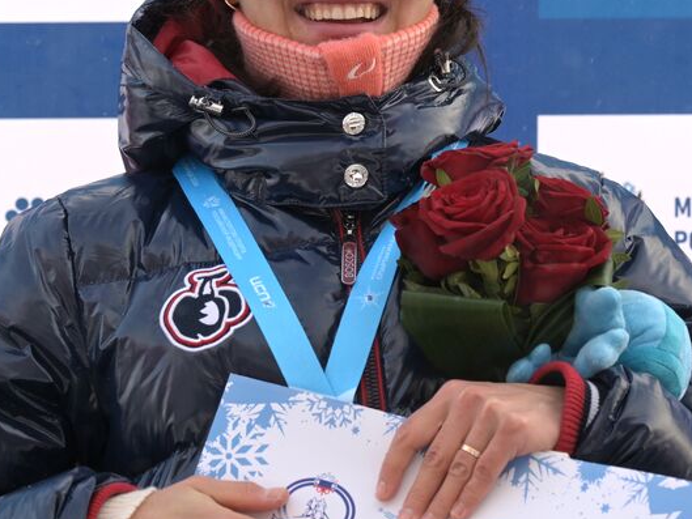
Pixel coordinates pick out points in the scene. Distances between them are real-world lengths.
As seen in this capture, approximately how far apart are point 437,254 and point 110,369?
28cm

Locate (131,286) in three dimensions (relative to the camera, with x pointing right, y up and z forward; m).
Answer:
(-0.17, -0.02, 1.26)

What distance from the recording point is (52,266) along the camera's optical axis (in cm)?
125

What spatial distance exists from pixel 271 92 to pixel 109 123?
1556 millimetres

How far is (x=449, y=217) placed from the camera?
114cm

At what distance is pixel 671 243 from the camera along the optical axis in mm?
1352

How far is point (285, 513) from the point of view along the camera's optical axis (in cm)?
112

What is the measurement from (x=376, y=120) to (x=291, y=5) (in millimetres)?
129

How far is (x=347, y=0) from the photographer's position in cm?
131

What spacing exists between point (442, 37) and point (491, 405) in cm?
44

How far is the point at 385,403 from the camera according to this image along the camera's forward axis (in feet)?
3.98

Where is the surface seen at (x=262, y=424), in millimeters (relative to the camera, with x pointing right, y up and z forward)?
(-59, -117, 1137)

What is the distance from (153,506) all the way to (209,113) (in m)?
0.34

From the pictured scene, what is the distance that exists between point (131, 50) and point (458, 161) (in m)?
0.31

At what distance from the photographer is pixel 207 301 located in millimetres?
1236

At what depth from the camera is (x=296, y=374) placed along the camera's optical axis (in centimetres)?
119

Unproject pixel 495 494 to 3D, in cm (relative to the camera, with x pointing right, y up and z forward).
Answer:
(10, -16, 109)

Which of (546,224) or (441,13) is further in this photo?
(441,13)

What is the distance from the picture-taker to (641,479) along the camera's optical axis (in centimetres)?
107
